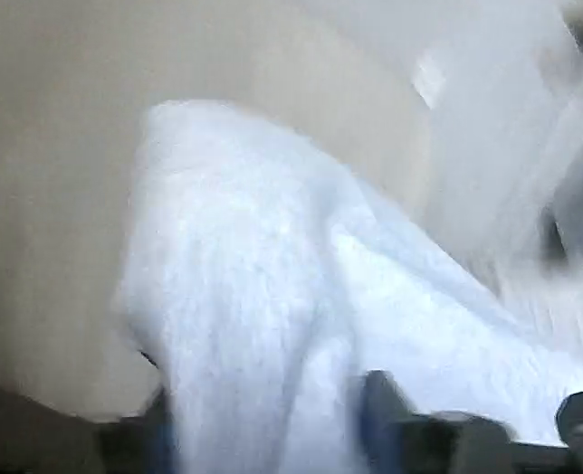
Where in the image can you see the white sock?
(256, 288)

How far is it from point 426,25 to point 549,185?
0.443m

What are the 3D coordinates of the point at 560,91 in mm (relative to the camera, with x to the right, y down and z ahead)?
(531, -286, 1236)

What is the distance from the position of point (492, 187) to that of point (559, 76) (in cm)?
26.0

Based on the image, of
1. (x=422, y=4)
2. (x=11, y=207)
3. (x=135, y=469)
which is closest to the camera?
(x=135, y=469)

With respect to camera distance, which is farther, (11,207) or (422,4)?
(422,4)

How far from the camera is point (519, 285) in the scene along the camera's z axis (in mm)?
1132

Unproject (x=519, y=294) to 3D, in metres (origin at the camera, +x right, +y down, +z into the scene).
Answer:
(0.390, 0.098, 1.111)

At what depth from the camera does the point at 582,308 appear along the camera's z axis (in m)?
1.172

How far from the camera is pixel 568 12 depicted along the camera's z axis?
1.168 metres

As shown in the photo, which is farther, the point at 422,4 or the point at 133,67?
the point at 422,4

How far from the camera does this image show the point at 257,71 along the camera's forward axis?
0.719 meters

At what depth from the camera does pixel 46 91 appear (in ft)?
2.035

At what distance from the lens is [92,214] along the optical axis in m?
0.655

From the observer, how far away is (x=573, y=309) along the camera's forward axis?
45.72 inches

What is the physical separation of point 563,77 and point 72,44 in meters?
0.969

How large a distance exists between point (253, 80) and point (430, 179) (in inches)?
12.01

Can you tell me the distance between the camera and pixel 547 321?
1118 millimetres
